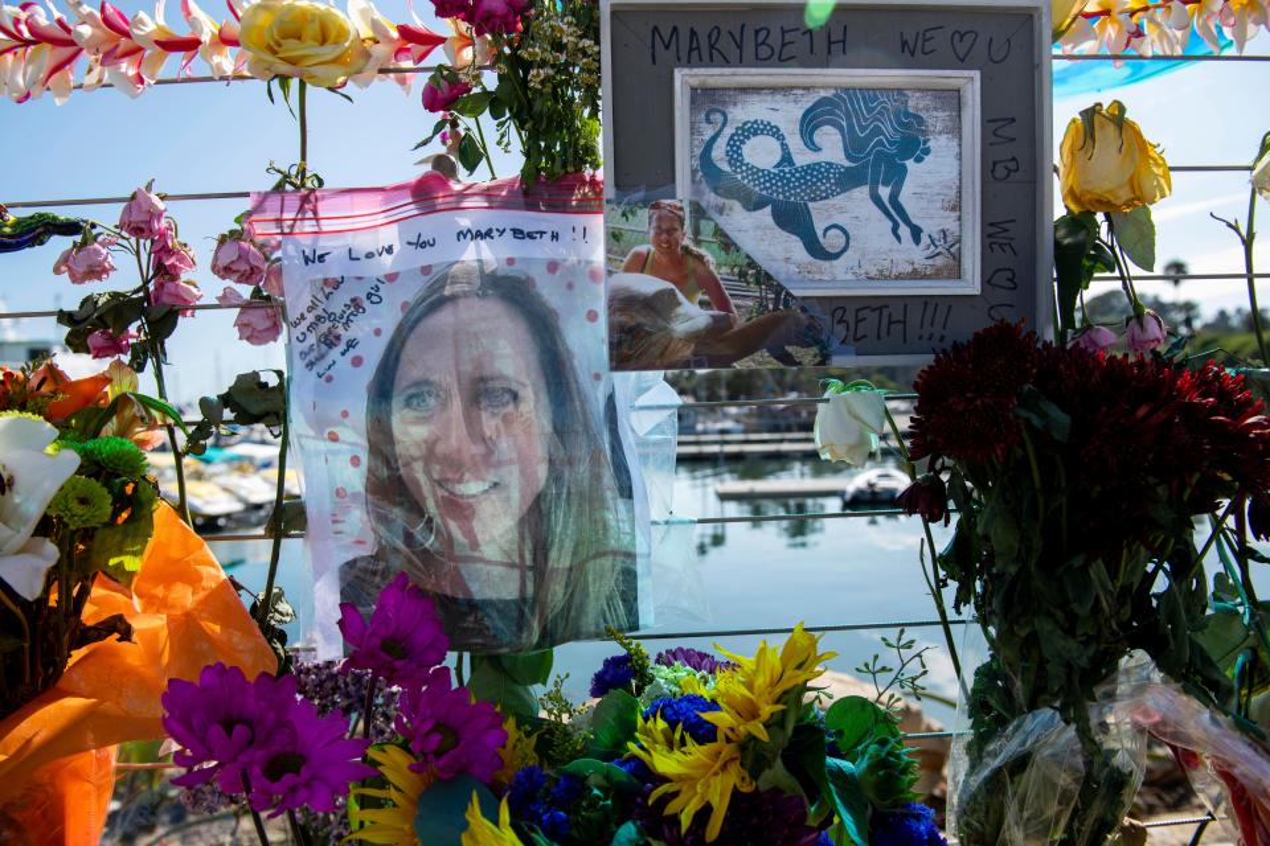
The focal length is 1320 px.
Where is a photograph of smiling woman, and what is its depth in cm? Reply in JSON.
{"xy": [494, 471], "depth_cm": 81.9}
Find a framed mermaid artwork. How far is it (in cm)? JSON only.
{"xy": [839, 175], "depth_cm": 81.8}
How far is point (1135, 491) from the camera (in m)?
0.70
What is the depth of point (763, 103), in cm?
81.3
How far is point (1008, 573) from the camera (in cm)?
73.5
